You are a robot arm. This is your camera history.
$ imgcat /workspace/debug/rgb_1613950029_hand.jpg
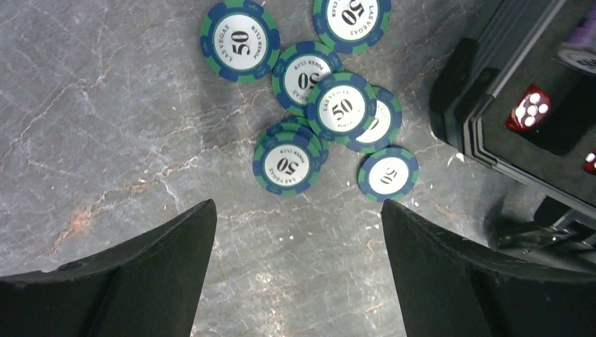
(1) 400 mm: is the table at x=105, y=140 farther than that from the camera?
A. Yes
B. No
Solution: B
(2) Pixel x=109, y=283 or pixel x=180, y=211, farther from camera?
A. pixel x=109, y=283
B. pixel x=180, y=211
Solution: B
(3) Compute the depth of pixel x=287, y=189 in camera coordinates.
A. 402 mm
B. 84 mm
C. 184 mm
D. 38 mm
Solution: C
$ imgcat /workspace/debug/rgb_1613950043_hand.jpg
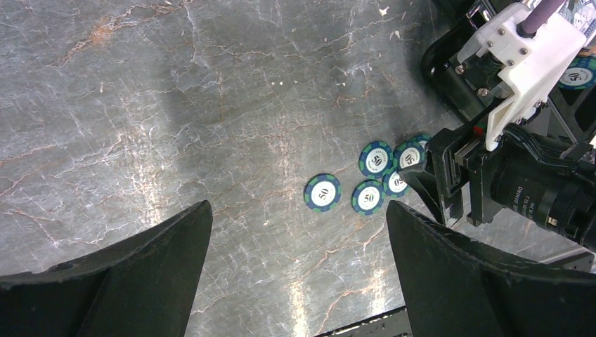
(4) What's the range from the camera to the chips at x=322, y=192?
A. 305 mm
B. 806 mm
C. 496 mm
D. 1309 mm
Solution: A
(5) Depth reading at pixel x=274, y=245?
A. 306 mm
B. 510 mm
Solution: A
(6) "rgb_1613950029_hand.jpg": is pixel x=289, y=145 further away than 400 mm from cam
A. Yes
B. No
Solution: B
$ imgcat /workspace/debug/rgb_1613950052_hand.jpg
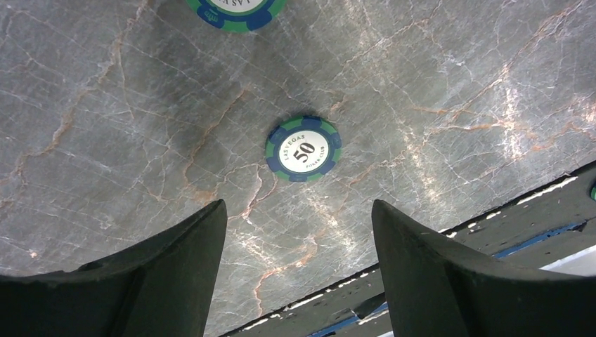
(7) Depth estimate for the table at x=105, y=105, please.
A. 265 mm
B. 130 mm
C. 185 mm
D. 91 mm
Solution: B
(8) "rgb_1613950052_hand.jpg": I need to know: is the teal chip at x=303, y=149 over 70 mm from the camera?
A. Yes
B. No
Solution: A
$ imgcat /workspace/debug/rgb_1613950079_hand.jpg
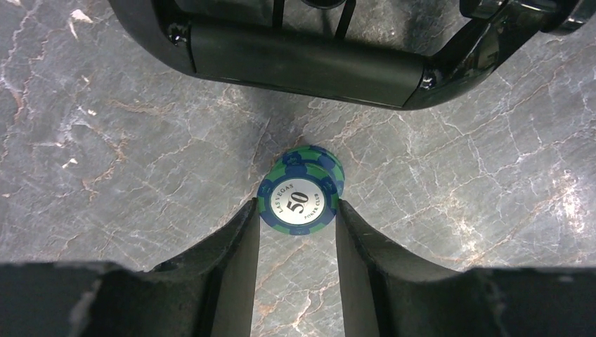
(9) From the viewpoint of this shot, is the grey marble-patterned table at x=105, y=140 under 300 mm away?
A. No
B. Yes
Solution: B
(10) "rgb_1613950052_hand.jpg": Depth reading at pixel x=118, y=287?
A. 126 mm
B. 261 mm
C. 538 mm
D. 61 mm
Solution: D
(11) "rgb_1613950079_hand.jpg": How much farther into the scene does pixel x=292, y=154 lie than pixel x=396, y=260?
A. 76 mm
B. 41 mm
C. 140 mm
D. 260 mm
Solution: A
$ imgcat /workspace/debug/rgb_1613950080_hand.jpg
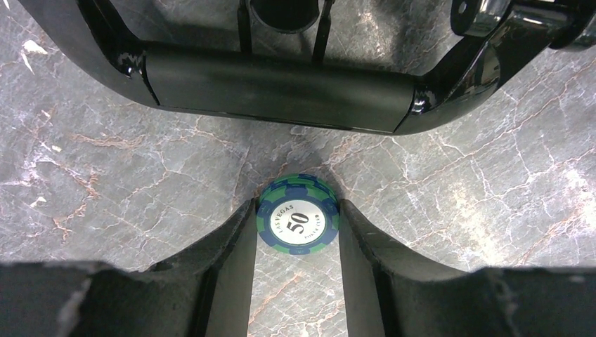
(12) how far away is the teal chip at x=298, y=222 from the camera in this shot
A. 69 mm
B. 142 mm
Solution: B
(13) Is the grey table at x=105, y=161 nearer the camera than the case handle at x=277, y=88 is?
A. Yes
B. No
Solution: B
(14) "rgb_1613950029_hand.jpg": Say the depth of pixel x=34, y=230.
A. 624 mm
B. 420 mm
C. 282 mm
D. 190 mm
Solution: D
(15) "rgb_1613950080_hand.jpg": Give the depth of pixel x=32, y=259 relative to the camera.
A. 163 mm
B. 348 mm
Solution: A
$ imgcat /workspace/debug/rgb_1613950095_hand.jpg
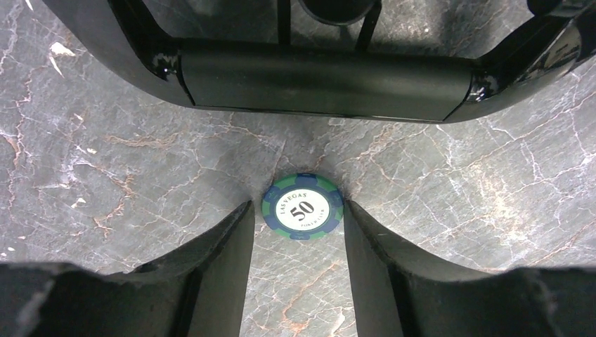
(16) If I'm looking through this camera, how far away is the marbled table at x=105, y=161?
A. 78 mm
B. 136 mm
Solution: B
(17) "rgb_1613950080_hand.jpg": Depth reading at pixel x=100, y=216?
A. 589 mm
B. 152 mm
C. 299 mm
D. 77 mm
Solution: B
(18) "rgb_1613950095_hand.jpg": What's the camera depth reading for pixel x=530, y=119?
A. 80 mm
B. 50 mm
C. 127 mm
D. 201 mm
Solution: C
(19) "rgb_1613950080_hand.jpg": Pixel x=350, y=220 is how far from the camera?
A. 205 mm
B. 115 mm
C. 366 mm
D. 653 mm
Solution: B
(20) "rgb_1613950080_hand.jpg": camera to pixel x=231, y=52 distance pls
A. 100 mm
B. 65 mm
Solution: A
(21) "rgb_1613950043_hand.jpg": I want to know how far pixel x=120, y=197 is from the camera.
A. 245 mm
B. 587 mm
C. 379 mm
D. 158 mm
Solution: A
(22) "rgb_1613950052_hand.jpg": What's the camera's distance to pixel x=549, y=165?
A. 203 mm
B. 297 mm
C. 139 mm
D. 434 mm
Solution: A
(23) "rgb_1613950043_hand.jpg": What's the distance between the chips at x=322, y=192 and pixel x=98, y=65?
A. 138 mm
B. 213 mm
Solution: B
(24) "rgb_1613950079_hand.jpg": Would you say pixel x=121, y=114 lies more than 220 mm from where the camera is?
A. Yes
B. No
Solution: B
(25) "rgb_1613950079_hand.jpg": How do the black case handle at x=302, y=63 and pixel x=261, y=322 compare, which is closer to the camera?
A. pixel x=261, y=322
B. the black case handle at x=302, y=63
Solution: B
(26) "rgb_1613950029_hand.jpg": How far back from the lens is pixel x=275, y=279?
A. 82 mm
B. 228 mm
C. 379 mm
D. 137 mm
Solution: B
